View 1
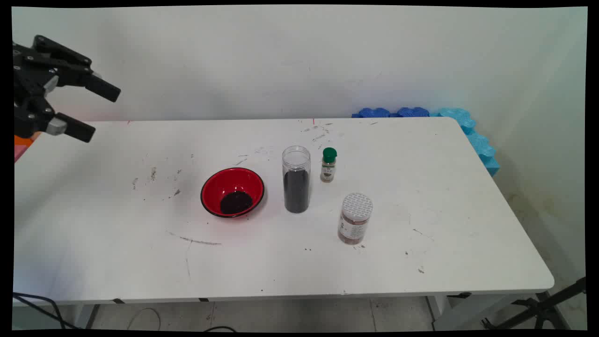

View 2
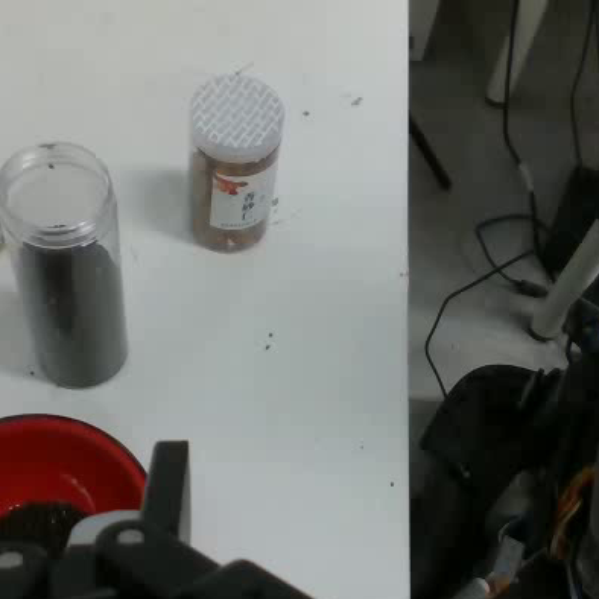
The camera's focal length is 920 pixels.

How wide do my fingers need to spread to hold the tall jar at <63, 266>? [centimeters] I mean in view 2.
6.0 centimetres or so.
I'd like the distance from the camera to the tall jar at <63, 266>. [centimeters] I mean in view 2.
The depth is 51.1 centimetres.
